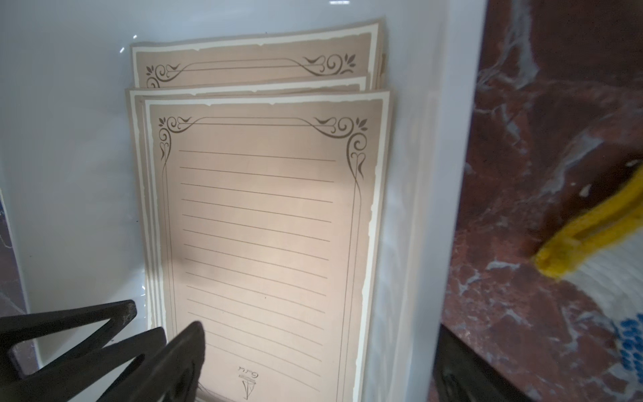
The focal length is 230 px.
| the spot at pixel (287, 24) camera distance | 5.2 in |
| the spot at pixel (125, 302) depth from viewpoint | 7.2 in |
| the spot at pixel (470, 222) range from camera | 5.0 in |
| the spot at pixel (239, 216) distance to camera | 6.6 in |
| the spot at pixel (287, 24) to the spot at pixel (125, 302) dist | 8.9 in |
